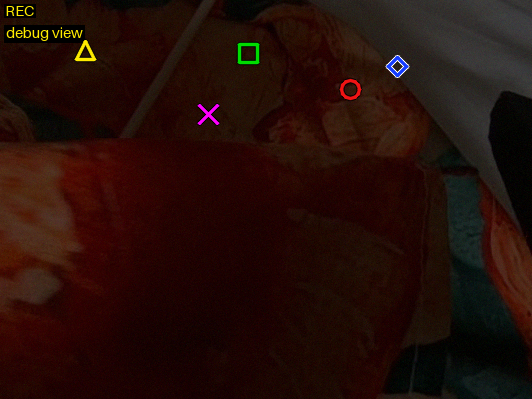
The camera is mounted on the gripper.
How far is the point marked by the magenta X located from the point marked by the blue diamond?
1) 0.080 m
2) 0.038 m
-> 1
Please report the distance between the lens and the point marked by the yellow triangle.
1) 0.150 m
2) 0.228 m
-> 2
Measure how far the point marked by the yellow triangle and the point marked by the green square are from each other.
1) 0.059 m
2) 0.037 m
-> 1
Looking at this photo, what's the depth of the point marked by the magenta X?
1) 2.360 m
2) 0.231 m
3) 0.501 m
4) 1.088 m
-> 2
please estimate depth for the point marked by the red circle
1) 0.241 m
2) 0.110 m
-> 1
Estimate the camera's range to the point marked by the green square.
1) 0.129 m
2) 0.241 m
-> 2
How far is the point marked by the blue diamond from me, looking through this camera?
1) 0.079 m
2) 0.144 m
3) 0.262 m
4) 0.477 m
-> 3
